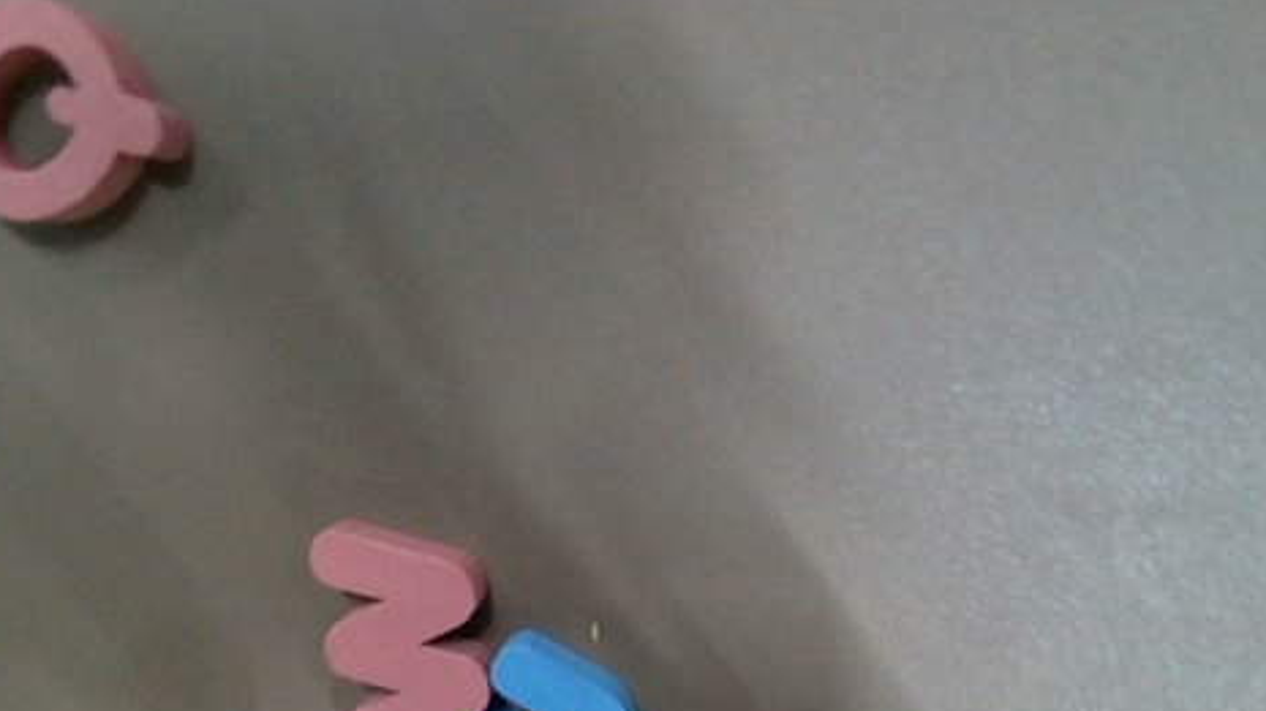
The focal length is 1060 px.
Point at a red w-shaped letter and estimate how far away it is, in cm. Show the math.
Position in the image: (426, 587)
Edge pixels: (324, 649), (459, 627)
Span in pixels = sqrt((459 - 324)^2 + (649 - 627)^2) = 137 px
Real span ≈ 2.1 cm
Depth = focal length * real span / span in pixels = 1060 * 2.1 / 137 = 16.2 cm
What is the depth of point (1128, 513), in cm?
14.4
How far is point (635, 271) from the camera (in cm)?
15.1
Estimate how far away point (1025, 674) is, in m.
0.148
